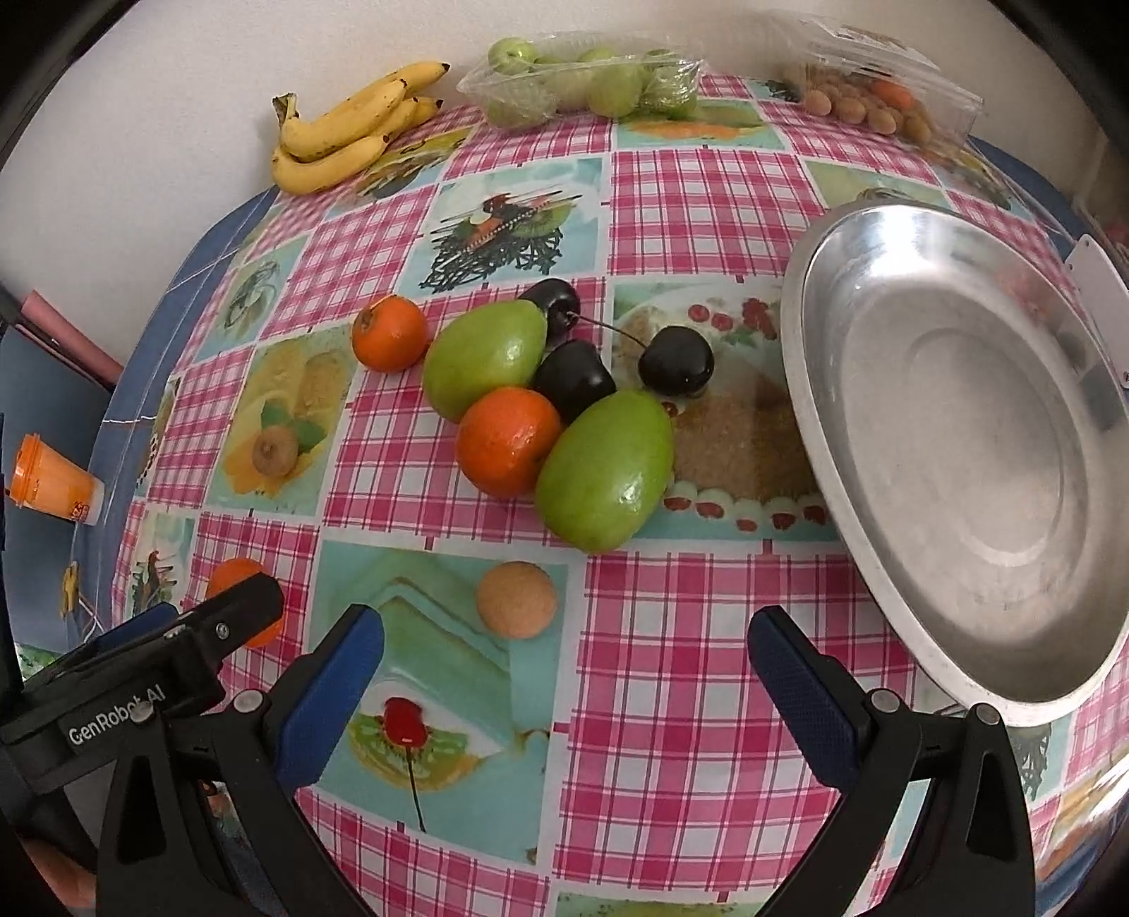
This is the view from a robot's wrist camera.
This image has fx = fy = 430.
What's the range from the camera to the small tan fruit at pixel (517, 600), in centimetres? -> 12.6 centimetres
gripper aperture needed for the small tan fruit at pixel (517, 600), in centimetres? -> 2.7 centimetres
